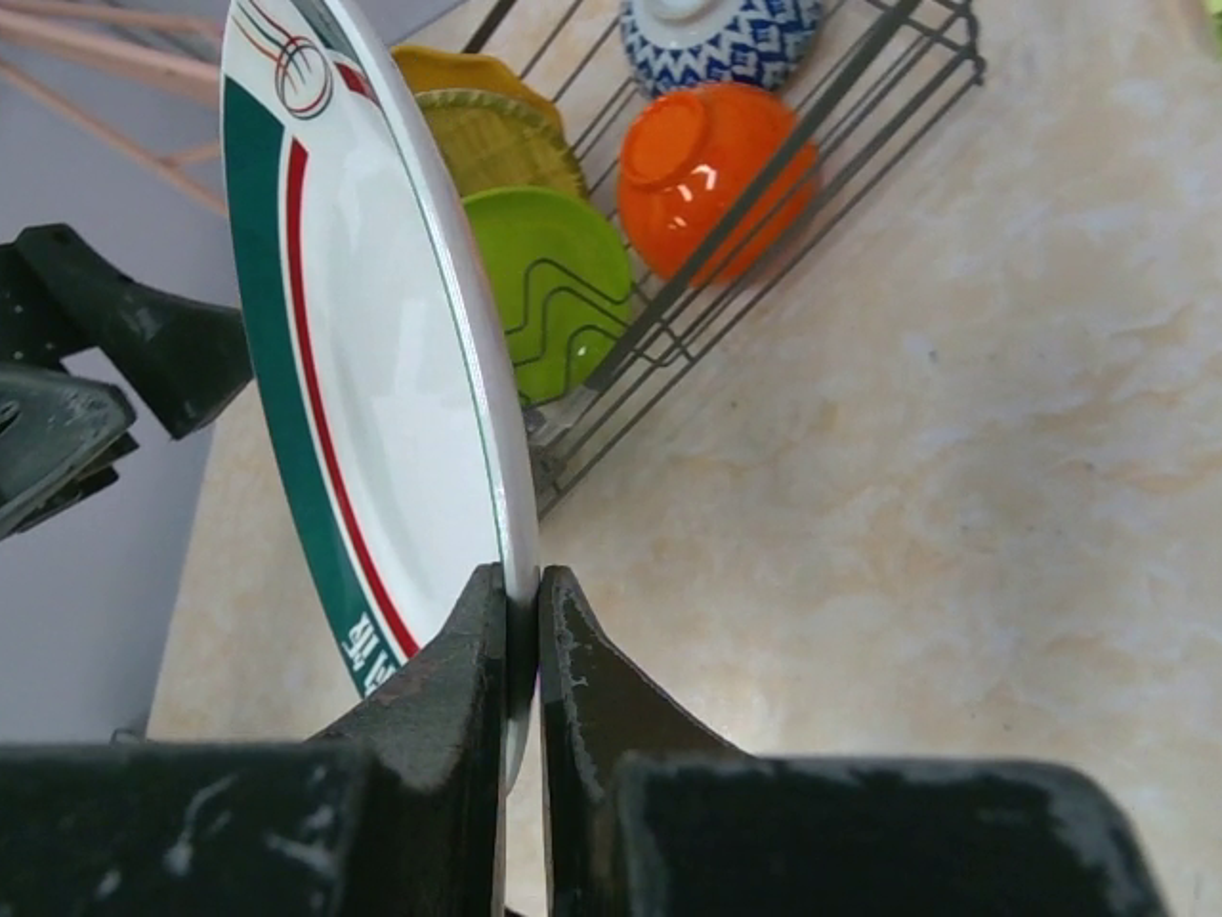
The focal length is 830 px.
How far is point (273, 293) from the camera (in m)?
0.257
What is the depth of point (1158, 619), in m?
0.300
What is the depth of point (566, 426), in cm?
47.9
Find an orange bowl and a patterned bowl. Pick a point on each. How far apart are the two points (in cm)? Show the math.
Orange bowl: at (711, 128), depth ≈ 40.1 cm
Patterned bowl: at (695, 39), depth ≈ 43.8 cm
Difference in the image plane ≈ 6.3 cm
Depth difference = 43.8 - 40.1 = 3.7 cm
Distance = sqrt(difference in the image plane^2 + depth difference^2) = sqrt(6.3^2 + 3.7^2) = 7.3 cm
